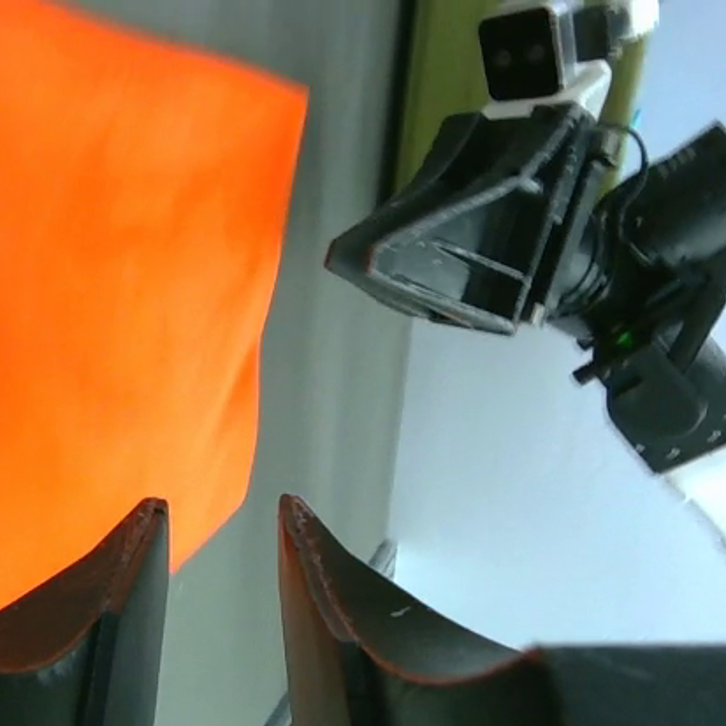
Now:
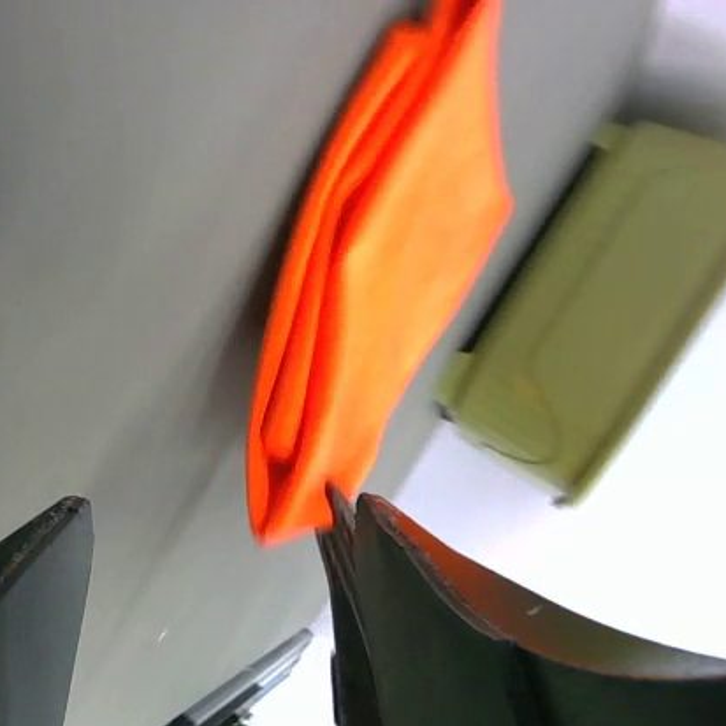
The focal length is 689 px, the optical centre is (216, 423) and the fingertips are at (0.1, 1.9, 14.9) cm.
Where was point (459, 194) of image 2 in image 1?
[134, 163]
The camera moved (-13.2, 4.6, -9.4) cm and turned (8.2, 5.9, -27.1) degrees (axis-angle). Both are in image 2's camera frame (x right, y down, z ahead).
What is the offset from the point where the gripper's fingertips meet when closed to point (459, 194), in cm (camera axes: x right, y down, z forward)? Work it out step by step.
Same point in image 1: (134, 163)
Lens distortion: small
With the camera's turn undone = (134, 163) rotated by (-8.2, -5.9, 27.1) degrees = (170, 241)
Disparity in x = 170 − 459 = -289 px
Pixels from centre = 170 − 216 = -46 px
Depth = (focal length × move right − pixels from centre × move ahead) ÷ disparity = (689 × (-13.2) − (-46) × (-9.4)) ÷ (-289) = (-9094.8 − 432.4) ÷ (-289) = -9527.2 ÷ (-289) = 33.0 cm
Right of the camera = (x − centre x) × depth ÷ focal length = (459 − 216) × 33.0 ÷ 689 = 11.6 cm
Down from the camera = (y − centre y) × depth ÷ focal length = (194 − 423) × 33.0 ÷ 689 = -11.0 cm
From the fingertips = (right, down, depth) − fingertips = (11.6, -11.0, 33.0) − (0.1, 1.9, 14.9) = (11.5, -12.9, 18.1) cm
Is that point where the fingertips would close? no
